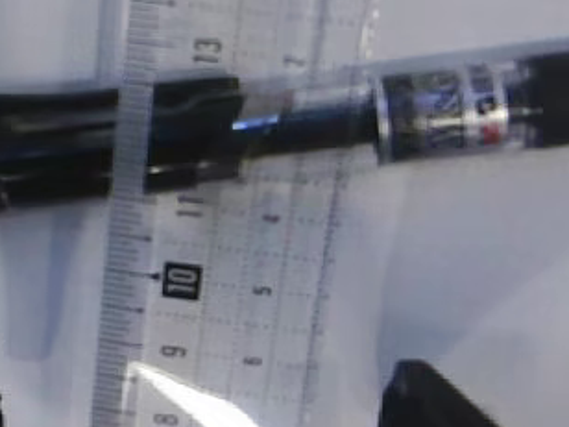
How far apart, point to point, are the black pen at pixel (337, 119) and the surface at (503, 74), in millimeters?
Approximately 21 mm
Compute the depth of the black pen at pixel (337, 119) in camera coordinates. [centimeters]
Approximately 11.6 cm
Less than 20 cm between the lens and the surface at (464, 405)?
Yes
